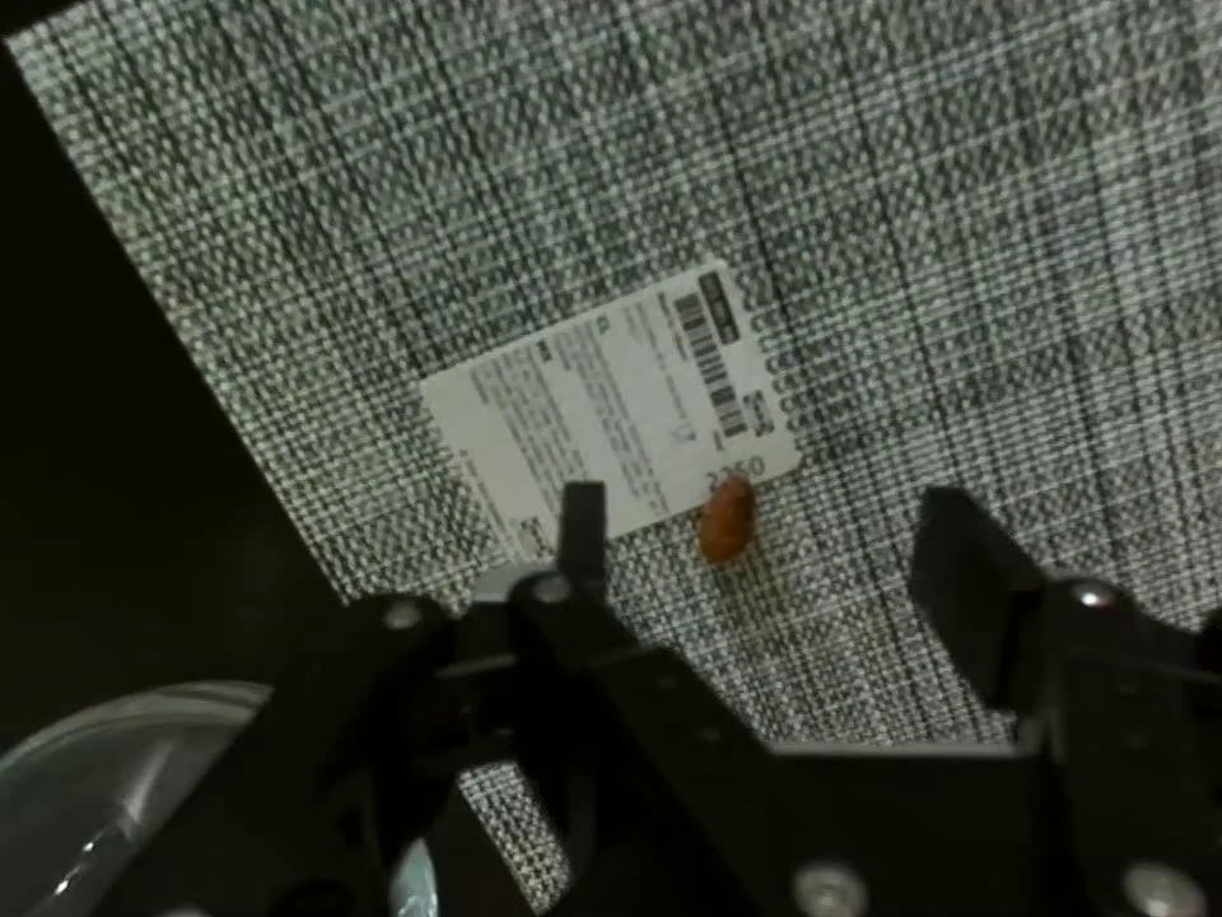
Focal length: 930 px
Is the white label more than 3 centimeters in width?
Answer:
Yes.
